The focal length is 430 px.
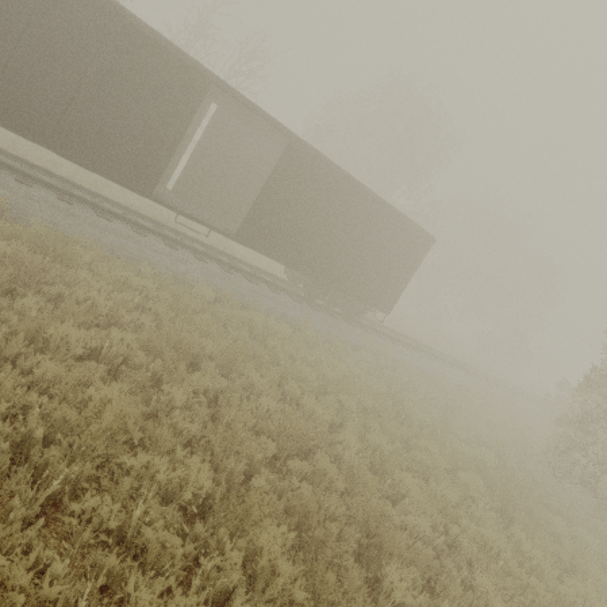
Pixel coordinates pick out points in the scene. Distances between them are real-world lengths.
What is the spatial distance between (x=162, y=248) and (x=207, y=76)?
4886 millimetres

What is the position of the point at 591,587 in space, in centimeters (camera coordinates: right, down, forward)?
(521, 508, 844)

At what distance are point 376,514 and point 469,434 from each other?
8205 mm

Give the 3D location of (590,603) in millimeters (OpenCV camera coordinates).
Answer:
(4622, 4790, 7553)

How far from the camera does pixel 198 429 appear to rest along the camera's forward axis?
6.58 m

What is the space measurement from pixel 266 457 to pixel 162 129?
843cm

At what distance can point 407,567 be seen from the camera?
6420 mm

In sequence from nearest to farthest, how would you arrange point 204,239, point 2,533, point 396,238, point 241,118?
point 2,533 < point 241,118 < point 396,238 < point 204,239

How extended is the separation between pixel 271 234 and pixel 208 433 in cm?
874

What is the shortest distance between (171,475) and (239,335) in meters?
5.93

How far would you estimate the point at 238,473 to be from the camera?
19.3 ft

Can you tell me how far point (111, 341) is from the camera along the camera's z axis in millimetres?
6777

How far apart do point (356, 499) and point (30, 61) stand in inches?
425

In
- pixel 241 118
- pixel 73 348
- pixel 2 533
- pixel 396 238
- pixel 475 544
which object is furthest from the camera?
pixel 396 238

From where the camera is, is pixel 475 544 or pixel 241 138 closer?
pixel 475 544

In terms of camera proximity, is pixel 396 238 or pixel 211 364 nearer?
pixel 211 364

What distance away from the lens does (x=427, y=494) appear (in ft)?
28.3

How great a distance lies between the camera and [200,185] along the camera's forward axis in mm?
15252

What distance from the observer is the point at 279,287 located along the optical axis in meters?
16.0

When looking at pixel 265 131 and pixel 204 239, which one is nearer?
pixel 265 131
